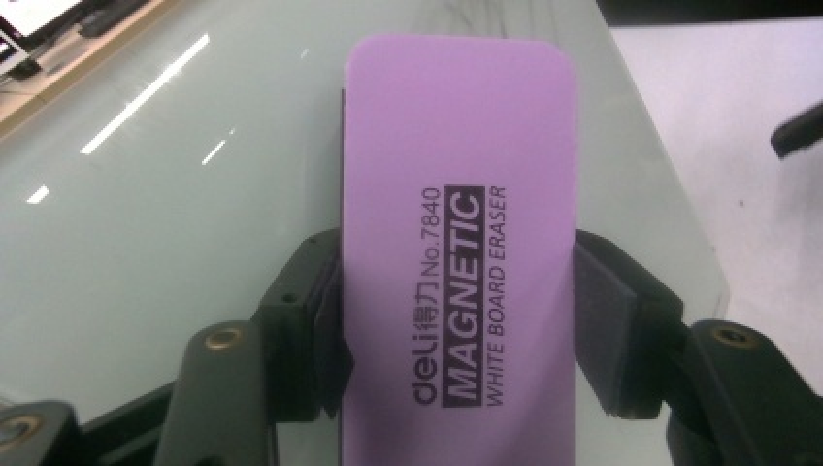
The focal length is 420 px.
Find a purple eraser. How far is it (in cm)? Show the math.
Location: (460, 146)
Endpoints: (342, 251), (571, 251)
Size in pixels = 571 − 342 = 229 px
True size ≈ 4.6 cm
Depth = focal length × true size / size in pixels = 420 × 4.6 / 229 = 8.4 cm
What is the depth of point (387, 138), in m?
0.084
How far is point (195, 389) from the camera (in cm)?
5.4
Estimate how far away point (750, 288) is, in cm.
27.5
